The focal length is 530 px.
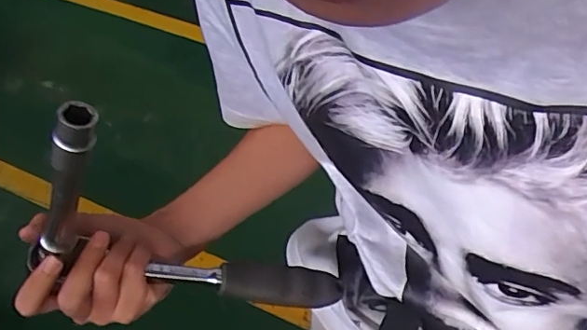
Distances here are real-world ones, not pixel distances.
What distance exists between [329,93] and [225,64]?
16.5 cm

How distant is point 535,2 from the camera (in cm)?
17.3

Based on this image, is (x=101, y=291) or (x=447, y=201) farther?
(x=101, y=291)

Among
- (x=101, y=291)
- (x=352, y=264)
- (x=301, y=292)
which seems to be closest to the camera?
(x=101, y=291)

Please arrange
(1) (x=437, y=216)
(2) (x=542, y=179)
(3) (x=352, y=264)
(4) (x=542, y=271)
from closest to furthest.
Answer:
(2) (x=542, y=179) < (4) (x=542, y=271) < (1) (x=437, y=216) < (3) (x=352, y=264)

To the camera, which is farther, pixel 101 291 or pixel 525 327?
pixel 101 291

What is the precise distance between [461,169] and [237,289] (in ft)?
0.782

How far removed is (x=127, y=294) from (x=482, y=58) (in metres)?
0.300

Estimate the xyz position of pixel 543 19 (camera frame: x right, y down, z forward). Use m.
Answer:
(0.081, -0.047, 0.173)

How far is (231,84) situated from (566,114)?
1.020 feet

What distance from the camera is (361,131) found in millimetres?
295

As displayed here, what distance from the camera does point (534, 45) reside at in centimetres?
18.1

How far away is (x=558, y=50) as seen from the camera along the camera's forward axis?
0.580ft

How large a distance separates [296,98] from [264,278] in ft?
0.555

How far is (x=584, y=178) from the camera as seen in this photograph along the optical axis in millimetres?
197

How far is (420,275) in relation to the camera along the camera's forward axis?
0.382 m

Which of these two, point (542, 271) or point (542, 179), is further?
point (542, 271)

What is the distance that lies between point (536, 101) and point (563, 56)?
0.064 ft

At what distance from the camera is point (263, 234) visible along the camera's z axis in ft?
2.517

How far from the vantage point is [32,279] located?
0.360 m

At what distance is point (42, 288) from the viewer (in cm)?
36.2

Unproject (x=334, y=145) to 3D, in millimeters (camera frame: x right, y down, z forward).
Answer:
(26, -12, 332)

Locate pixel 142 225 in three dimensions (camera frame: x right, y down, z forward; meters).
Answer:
(-0.122, 0.049, 0.432)
